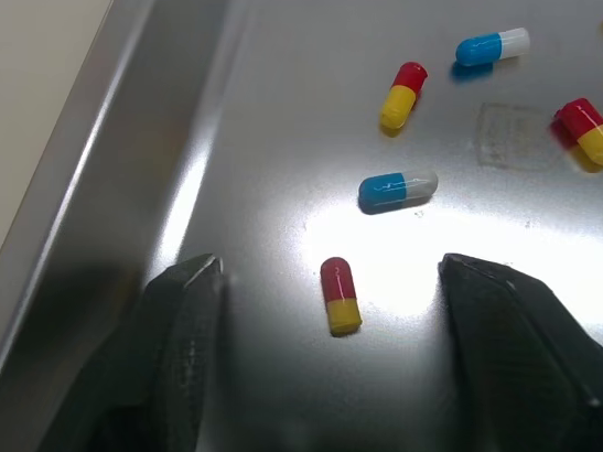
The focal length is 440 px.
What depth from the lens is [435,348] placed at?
0.099m

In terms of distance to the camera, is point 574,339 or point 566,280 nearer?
point 574,339

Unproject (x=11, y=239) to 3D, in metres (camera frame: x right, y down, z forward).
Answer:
(-0.059, 0.003, 0.087)

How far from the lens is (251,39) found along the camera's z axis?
13.6cm

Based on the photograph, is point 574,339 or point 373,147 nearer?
point 574,339

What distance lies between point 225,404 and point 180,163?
6.3cm

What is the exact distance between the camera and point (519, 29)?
117 mm

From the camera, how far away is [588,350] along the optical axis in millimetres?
64

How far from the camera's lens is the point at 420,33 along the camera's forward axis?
0.131 meters

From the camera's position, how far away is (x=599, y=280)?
101 mm

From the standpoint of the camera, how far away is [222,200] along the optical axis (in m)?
0.118

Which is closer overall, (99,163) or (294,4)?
(99,163)

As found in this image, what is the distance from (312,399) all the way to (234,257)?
1.56 inches

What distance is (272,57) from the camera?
13.3cm

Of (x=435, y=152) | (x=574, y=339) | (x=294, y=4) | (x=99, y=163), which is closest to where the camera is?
(x=574, y=339)

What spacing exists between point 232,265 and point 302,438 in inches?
1.74

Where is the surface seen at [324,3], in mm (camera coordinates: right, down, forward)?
(8, -72, 139)

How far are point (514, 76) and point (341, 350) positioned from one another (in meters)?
0.091

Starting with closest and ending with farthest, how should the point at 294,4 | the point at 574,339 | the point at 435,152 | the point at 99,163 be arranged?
the point at 574,339 → the point at 99,163 → the point at 435,152 → the point at 294,4

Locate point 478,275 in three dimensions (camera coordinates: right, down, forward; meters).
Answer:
(0.038, 0.010, 0.092)

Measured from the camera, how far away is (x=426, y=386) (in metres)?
0.097

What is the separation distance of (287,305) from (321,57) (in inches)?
2.98
